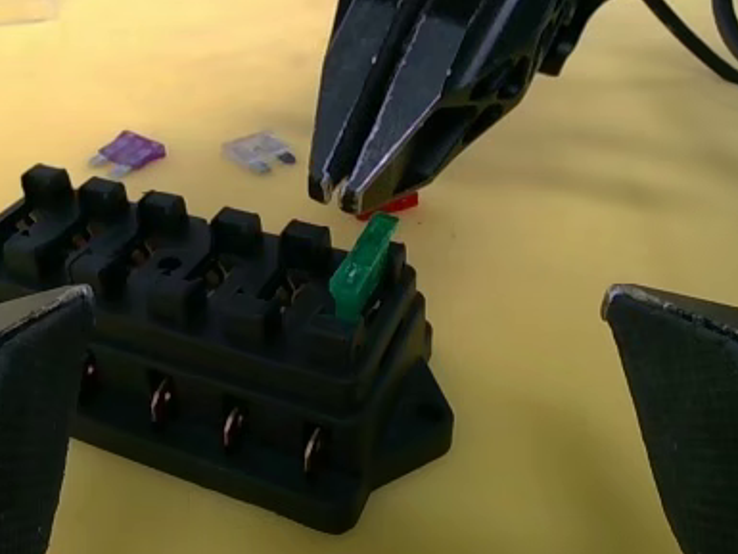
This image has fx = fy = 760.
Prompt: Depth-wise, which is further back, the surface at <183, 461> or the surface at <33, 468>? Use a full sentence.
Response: Of the surface at <183, 461> and the surface at <33, 468>, the one with the larger depth is the surface at <183, 461>.

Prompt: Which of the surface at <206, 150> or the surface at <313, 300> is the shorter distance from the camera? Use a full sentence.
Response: Of the surface at <206, 150> and the surface at <313, 300>, nearest the camera position is the surface at <313, 300>.

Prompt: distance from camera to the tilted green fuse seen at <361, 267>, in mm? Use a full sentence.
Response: The tilted green fuse seen at <361, 267> is at a depth of 125 mm.

